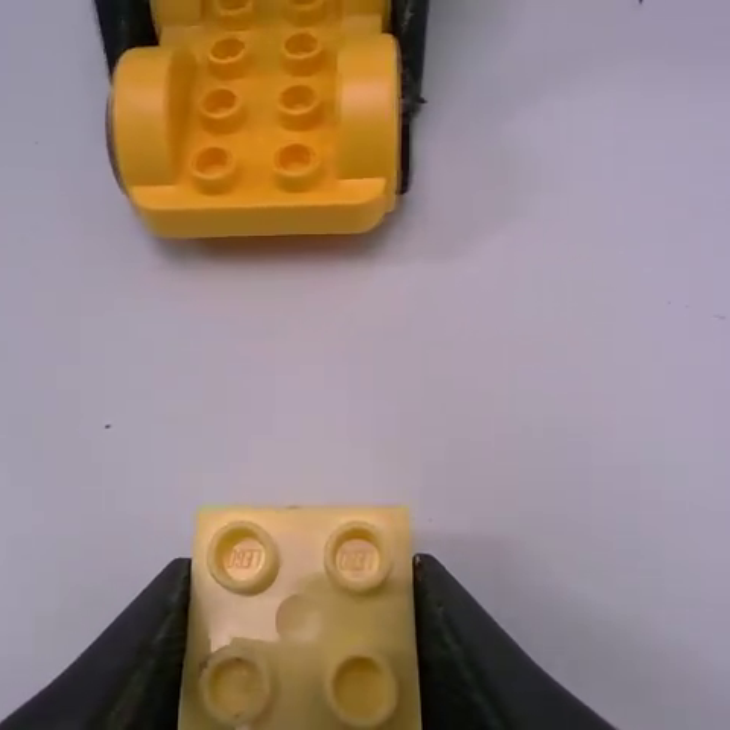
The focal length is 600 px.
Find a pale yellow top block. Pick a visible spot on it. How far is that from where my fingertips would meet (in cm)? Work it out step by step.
Where the fingertips would meet: at (305, 590), depth ≈ 9.5 cm
Pale yellow top block: at (301, 615), depth ≈ 8.3 cm
Forward = object depth - fingertip depth = 8.3 - 9.5 = -1.2 cm
Right of the fingertips ≈ -0.1 cm
Down from the fingertips ≈ -0.1 cm
Distance = sqrt(forward^2 + right^2 + down^2) = sqrt((-1.2)^2 + (-0.1)^2 + (-0.1)^2) = 1.2 cm
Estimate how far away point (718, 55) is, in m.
0.14
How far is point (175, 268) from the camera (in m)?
0.13
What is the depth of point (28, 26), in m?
0.18
